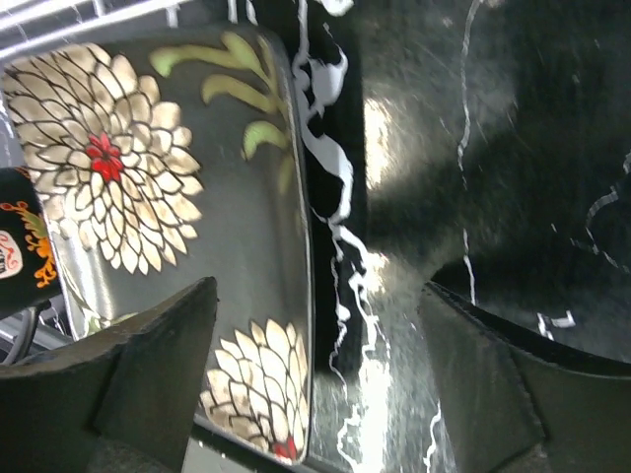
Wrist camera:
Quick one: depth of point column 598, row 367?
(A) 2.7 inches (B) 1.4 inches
A
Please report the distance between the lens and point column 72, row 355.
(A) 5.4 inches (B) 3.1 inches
B
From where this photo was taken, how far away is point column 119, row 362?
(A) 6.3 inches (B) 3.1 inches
B
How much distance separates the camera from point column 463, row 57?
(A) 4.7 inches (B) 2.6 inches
A
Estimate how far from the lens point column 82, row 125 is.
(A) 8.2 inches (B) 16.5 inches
A
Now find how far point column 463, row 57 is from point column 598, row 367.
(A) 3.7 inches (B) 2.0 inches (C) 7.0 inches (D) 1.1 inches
A
